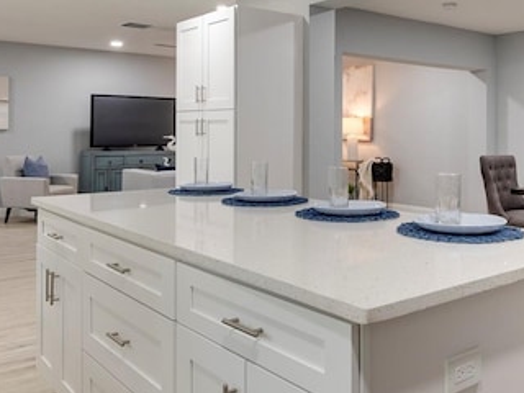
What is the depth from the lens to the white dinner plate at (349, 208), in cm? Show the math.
Edges: (313, 208), (387, 208)
Actual size across the view ≈ 23.8 cm
Apparent size = 387 - 313 = 74 px
Focal length ≈ 620 px
Distance = focal length × actual size / apparent size = 620 × 23.8 / 74 = 199.4 cm
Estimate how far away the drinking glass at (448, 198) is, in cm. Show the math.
Edges: (449, 172), (447, 224)
Actual size across the view ≈ 13.6 cm
Apparent size = √((449 - 447)² + (224 - 172)²) = 52 px
Distance = focal length × actual size / apparent size = 620 × 13.6 / 52 = 162.2 cm
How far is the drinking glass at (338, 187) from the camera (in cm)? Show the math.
Edges: (338, 165), (338, 208)
Actual size across the view ≈ 13.8 cm
Apparent size = 208 - 165 = 43 px
Distance = focal length × actual size / apparent size = 620 × 13.8 / 43 = 199.0 cm
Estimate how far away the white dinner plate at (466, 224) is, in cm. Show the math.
Edges: (414, 222), (507, 222)
Actual size across the view ≈ 24.1 cm
Apparent size = 507 - 414 = 93 px
Distance = focal length × actual size / apparent size = 620 × 24.1 / 93 = 160.7 cm
